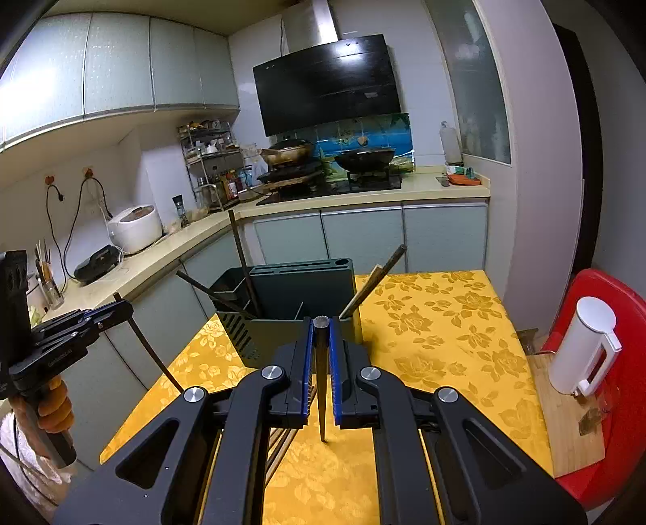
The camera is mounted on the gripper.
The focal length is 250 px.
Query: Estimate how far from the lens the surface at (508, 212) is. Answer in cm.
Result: 66.7cm
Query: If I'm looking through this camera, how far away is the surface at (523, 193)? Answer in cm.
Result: 56.1cm
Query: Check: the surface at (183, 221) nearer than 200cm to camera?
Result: Yep
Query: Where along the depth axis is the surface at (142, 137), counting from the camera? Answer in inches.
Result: 37.9in
